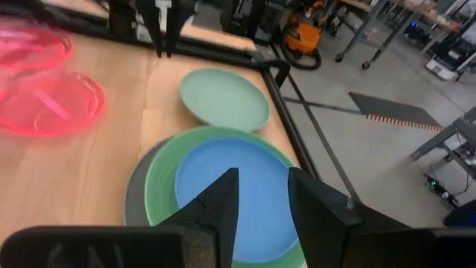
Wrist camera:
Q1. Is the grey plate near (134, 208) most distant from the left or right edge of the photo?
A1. right

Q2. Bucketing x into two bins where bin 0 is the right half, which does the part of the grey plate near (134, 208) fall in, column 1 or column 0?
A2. column 1

